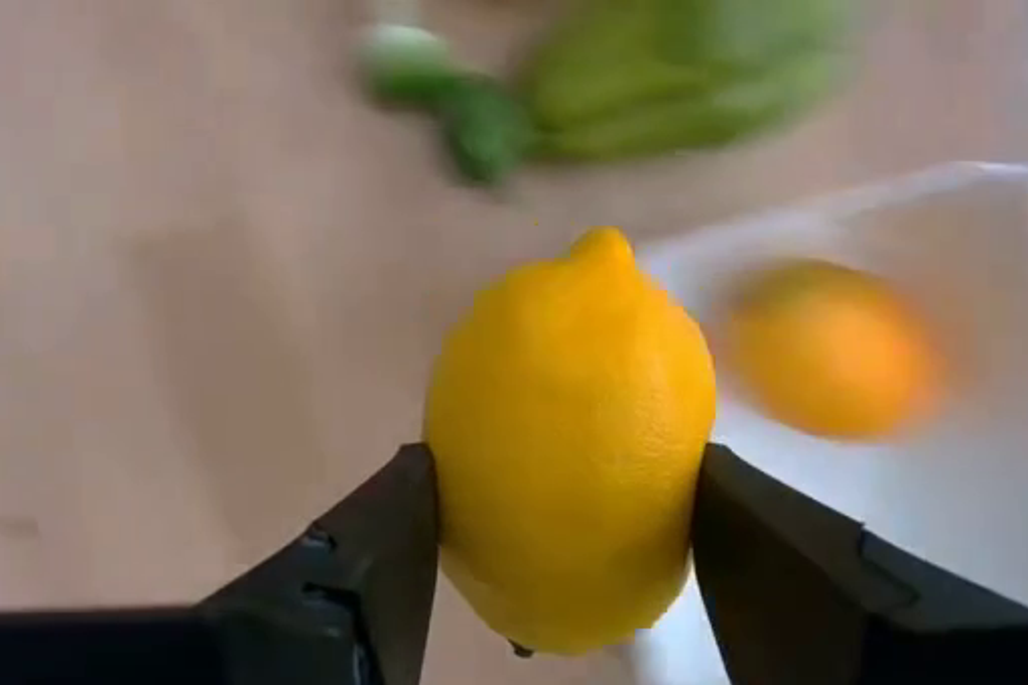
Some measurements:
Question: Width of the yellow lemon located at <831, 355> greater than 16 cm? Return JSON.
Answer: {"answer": false}

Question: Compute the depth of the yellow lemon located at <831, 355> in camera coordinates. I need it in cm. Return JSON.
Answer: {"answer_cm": 20.2}

